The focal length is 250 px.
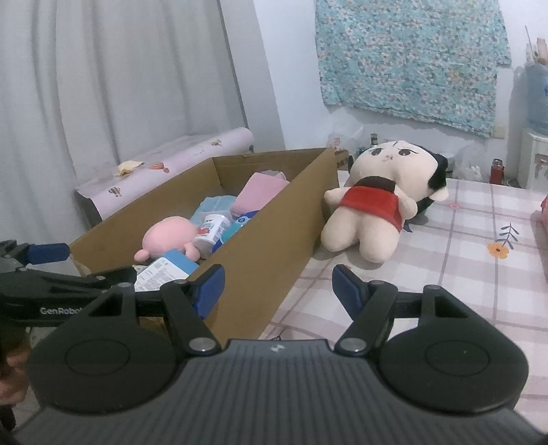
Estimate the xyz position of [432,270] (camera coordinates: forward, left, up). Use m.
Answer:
(0.236, -0.173, -0.075)

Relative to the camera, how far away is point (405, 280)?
237mm

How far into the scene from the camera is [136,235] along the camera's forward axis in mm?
361

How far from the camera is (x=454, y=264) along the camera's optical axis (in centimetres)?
23.5

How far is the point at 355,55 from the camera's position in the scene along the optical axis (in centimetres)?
136.7

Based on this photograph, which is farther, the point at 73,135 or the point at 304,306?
the point at 73,135

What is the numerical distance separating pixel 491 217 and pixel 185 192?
528 mm

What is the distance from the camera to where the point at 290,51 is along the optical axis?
1.329 meters

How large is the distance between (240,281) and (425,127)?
161.0 cm

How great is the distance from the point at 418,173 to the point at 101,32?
5.096ft

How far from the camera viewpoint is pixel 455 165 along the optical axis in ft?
4.169

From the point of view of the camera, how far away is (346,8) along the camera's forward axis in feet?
4.065

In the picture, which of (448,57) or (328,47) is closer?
(448,57)

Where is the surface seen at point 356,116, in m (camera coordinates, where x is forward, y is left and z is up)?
(1.573, -0.528, 0.608)

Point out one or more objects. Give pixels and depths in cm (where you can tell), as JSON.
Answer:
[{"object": "tabletop", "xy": [462, 266], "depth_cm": 22.7}, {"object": "pink plush toy", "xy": [167, 236], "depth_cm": 34.8}, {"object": "cup", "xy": [212, 229], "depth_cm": 35.9}, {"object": "carton", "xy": [167, 266]}, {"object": "box", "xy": [274, 246], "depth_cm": 24.5}, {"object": "doll", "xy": [377, 205], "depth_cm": 26.6}]

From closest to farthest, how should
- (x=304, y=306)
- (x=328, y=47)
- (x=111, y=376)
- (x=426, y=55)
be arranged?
1. (x=111, y=376)
2. (x=304, y=306)
3. (x=426, y=55)
4. (x=328, y=47)

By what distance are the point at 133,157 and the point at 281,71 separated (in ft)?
3.203

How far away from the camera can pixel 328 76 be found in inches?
60.44
